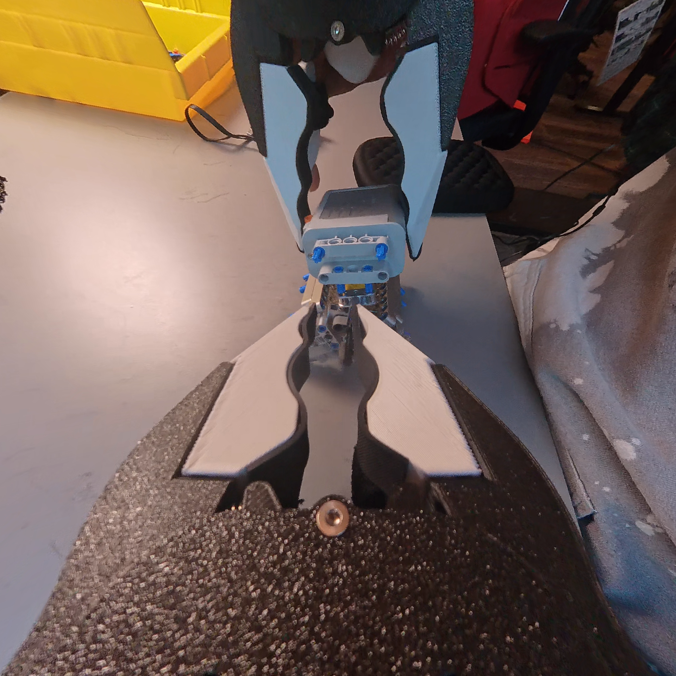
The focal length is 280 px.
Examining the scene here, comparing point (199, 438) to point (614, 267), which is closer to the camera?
point (199, 438)

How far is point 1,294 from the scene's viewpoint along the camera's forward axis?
0.675 ft

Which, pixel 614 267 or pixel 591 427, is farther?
pixel 614 267

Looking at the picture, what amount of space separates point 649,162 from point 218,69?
173.8cm

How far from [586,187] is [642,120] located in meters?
0.567

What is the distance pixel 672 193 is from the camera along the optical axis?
193 mm

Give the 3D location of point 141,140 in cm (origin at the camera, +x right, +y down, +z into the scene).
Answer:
(-22.3, -22.5, 32.3)

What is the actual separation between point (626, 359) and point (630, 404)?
1.01 inches

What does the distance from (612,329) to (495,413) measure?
0.280ft

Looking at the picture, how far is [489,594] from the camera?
4.3 centimetres

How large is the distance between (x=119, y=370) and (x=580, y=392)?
28.4 centimetres

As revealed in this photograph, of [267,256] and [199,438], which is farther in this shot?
[267,256]

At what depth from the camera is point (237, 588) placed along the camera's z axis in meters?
0.043

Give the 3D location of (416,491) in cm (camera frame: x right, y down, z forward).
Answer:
(1.7, 3.3, 6.1)

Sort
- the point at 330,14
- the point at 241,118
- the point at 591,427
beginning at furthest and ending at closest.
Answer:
the point at 241,118 > the point at 591,427 > the point at 330,14

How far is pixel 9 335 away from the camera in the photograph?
0.191 m

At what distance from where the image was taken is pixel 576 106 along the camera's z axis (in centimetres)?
237.3

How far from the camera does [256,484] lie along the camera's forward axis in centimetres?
6.0

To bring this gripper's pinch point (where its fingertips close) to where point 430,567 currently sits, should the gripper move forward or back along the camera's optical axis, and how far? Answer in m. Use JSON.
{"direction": "back", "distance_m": 0.107}

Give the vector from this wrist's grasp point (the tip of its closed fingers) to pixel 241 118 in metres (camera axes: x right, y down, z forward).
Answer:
(-0.127, -0.273, 0.219)

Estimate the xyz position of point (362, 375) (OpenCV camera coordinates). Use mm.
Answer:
(10, 15, 112)

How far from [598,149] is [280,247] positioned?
2889 millimetres

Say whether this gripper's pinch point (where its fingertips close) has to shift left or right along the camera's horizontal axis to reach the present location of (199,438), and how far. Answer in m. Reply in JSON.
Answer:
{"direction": "left", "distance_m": 0.034}

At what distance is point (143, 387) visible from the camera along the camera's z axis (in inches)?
7.20

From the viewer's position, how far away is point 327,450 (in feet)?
0.573

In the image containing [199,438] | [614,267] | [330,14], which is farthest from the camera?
[614,267]

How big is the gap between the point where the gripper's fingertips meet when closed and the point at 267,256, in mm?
132
